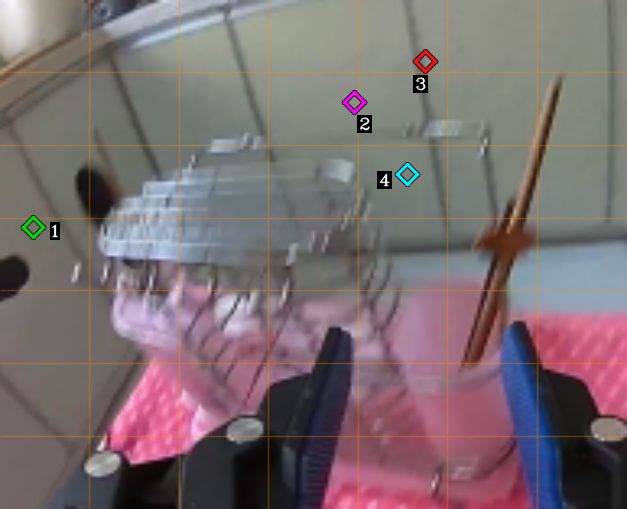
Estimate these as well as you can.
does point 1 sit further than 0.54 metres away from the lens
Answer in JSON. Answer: {"estimate": true}
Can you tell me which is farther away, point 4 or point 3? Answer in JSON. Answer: {"estimate": "point 4"}
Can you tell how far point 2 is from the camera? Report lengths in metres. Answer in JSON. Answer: {"estimate_m": 1.03}
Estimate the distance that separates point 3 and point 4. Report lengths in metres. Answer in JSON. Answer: {"estimate_m": 0.28}
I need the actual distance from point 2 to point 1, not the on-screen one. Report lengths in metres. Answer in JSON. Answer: {"estimate_m": 0.77}
